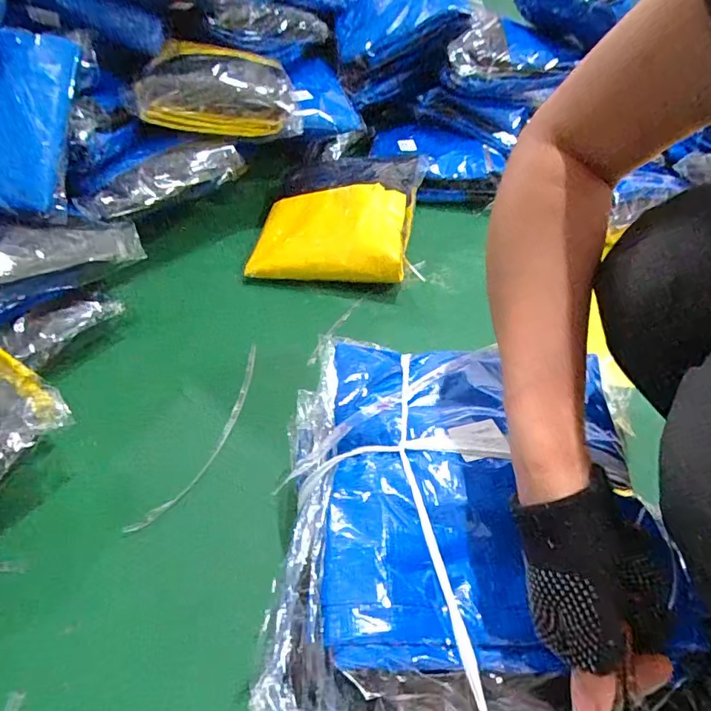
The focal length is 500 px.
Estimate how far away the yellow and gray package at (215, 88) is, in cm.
78.7
